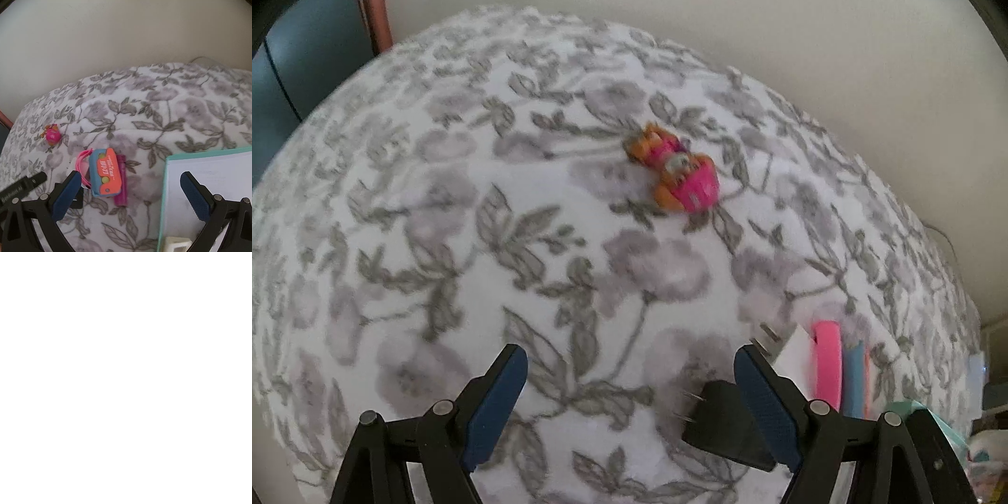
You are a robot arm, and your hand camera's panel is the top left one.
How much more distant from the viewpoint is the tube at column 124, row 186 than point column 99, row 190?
2.7 cm

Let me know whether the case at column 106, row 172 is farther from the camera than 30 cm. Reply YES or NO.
NO

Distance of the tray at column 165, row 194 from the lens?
12.3 cm

